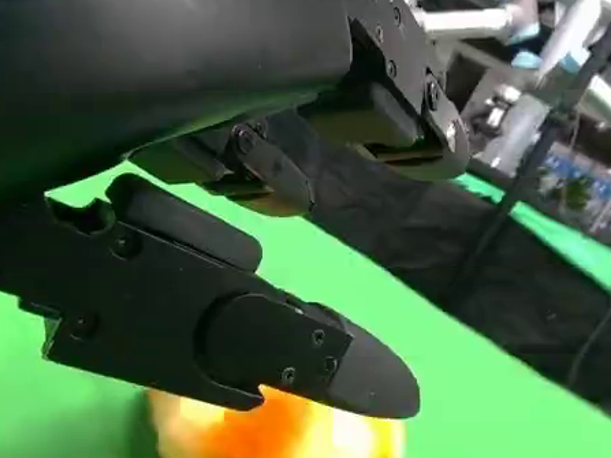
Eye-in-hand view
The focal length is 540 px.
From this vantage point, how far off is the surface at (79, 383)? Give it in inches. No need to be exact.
Roughly 8 in from the viewpoint.

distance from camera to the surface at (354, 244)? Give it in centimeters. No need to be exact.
Looks like 100 cm.

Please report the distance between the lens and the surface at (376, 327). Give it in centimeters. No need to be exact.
41 cm or so.

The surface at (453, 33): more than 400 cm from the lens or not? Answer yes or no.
No

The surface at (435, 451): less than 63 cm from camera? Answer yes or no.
Yes

